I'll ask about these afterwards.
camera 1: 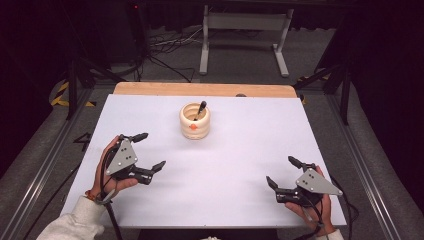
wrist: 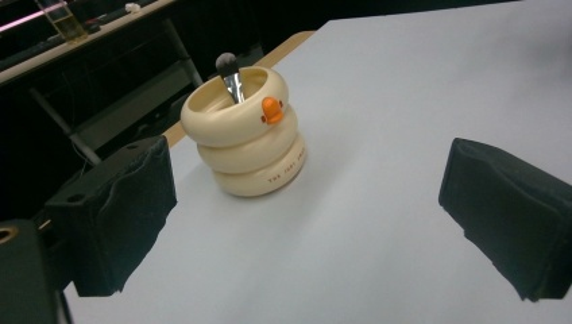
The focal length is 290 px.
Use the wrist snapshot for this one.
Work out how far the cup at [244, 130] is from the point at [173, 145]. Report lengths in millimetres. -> They're about 262 millimeters apart.
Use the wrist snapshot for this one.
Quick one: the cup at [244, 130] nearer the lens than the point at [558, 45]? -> Yes.
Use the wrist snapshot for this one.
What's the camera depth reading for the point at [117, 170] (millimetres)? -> Estimated at 72 millimeters.
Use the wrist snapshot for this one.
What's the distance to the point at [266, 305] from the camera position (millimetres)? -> Roughly 208 millimeters.
